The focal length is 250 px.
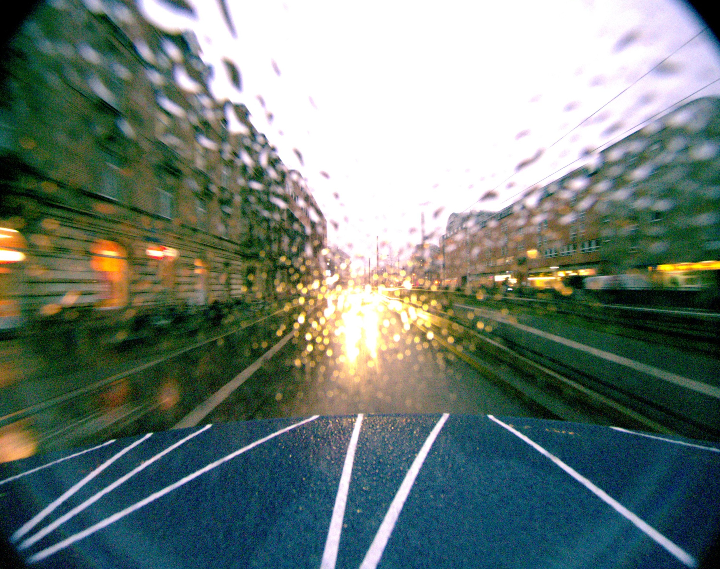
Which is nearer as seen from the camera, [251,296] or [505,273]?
[251,296]

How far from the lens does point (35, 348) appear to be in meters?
7.41

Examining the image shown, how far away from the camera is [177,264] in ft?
46.9

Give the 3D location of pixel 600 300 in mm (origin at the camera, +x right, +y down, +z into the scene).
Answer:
(13749, 744, 14509)

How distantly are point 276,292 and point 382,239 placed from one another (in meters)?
20.8

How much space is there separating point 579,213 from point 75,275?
5492cm

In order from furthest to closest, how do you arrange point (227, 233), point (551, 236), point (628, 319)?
point (551, 236) > point (227, 233) > point (628, 319)

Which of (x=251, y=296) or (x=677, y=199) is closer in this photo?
(x=251, y=296)

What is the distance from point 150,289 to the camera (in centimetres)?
1251

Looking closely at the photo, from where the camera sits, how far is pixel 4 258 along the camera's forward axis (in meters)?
7.69

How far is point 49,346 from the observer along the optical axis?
7.96 metres

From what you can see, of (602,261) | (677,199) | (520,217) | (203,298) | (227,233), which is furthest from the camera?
(520,217)

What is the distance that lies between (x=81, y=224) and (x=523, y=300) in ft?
78.5

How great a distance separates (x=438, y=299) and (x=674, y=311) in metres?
11.3

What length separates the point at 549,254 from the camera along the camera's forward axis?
155 feet

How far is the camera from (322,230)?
68109 mm

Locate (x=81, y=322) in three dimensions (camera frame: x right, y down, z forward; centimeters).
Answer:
(-1032, 131, 932)

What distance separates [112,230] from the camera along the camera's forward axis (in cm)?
1061

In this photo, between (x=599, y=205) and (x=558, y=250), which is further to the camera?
(x=558, y=250)

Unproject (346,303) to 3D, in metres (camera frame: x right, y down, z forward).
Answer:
(-1.19, 1.29, 19.78)

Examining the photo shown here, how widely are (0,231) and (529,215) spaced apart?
6399cm

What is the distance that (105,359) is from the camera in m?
6.33

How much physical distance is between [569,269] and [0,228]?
55.5m
